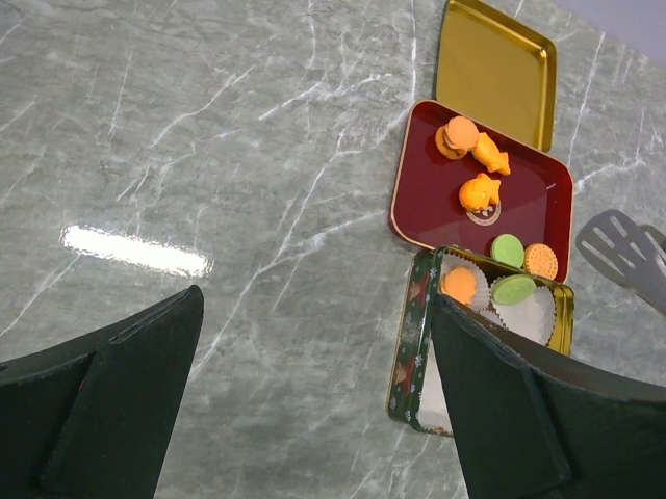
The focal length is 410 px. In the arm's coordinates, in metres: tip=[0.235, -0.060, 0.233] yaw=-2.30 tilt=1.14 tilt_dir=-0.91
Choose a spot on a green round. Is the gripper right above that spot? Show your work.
Green round: pixel (509, 251)
Going straight down, the gripper lands at: (229, 323)
Gap right in the picture ≈ 0.300 m
Gap up in the picture ≈ 0.090 m
Picture right, in the arm's axes = (cos(yaw), sin(yaw)) = (cos(-2.30), sin(-2.30)) = (-0.666, -0.746)
Picture up, in the arm's axes = (-sin(yaw), cos(yaw)) = (0.746, -0.666)
Move = gap right × picture right + gap up × picture up = 0.300 × (-0.666, -0.746) + 0.090 × (0.746, -0.666) = (-0.133, -0.284) m
New position = tip + move = (0.235, -0.060) + (-0.133, -0.284) = (0.102, -0.344) m
Length of the move = √((-0.133)² + (-0.284)²) = 0.314 m
Lined up (within 0.02 m)? 0.314 ≥ 0.02, so no
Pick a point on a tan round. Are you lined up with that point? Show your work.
Tan round: pixel (540, 261)
Going straight down, the gripper lands at: (229, 323)
Gap right in the picture ≈ 0.345 m
Gap up in the picture ≈ 0.081 m
Picture right, in the arm's axes = (cos(yaw), sin(yaw)) = (cos(-2.30), sin(-2.30)) = (-0.666, -0.746)
Picture up, in the arm's axes = (-sin(yaw), cos(yaw)) = (0.746, -0.666)
Move = gap right × picture right + gap up × picture up = 0.345 × (-0.666, -0.746) + 0.081 × (0.746, -0.666) = (-0.169, -0.311) m
New position = tip + move = (0.235, -0.060) + (-0.169, -0.311) = (0.066, -0.371) m
Length of the move = √((-0.169)² + (-0.311)²) = 0.354 m
Lined up (within 0.02 m)? 0.354 ≥ 0.02, so no
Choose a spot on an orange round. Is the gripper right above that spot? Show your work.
Orange round: pixel (458, 284)
Going straight down, the gripper lands at: (229, 323)
Gap right in the picture ≈ 0.223 m
Gap up in the picture ≈ 0.046 m
Picture right, in the arm's axes = (cos(yaw), sin(yaw)) = (cos(-2.30), sin(-2.30)) = (-0.666, -0.746)
Picture up, in the arm's axes = (-sin(yaw), cos(yaw)) = (0.746, -0.666)
Move = gap right × picture right + gap up × picture up = 0.223 × (-0.666, -0.746) + 0.046 × (0.746, -0.666) = (-0.114, -0.197) m
New position = tip + move = (0.235, -0.060) + (-0.114, -0.197) = (0.121, -0.257) m
Length of the move = √((-0.114)² + (-0.197)²) = 0.228 m
Lined up (within 0.02 m)? 0.228 ≥ 0.02, so no
